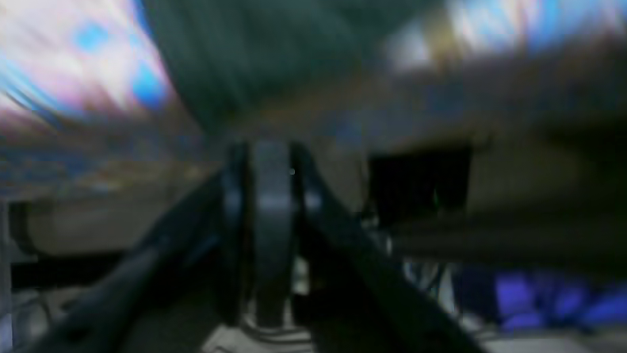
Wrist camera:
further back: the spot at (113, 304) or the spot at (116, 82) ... The spot at (116, 82)
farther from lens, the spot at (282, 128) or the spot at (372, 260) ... The spot at (282, 128)
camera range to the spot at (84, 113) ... 18.0 centimetres
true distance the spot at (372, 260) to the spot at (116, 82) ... 14.6 centimetres
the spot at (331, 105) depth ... 20.2 centimetres
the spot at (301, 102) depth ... 19.5 centimetres
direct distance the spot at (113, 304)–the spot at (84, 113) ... 14.2 centimetres
